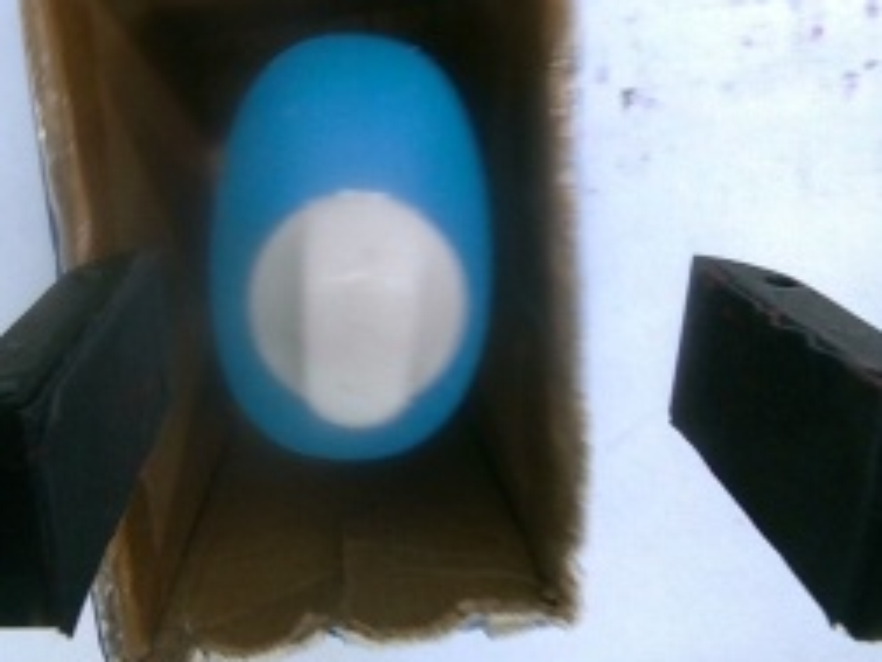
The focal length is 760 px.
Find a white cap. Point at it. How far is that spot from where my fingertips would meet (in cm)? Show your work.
Where the fingertips would meet: at (407, 300), depth ≈ 11.4 cm
White cap: at (355, 306), depth ≈ 13.1 cm
Forward = object depth - fingertip depth = 13.1 - 11.4 = 1.7 cm
Right of the fingertips ≈ -0.8 cm
Down from the fingertips ≈ 0.2 cm
Distance = √(forward² + right² + down²) = √(1.7² + (-0.8)² + 0.2²) = 1.9 cm
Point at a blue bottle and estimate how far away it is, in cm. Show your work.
Location: (355, 159)
Edges: (350, 33), (350, 460)
Apparent size = 460 - 33 = 427 px
Actual size ≈ 8.9 cm
Distance from the camera = focal length · actual size / apparent size = 760 · 8.9 / 427 = 15.8 cm
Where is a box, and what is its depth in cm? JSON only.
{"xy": [110, 54], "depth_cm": 17.9}
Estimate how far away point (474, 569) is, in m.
0.156
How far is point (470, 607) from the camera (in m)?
0.144
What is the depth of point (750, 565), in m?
0.331
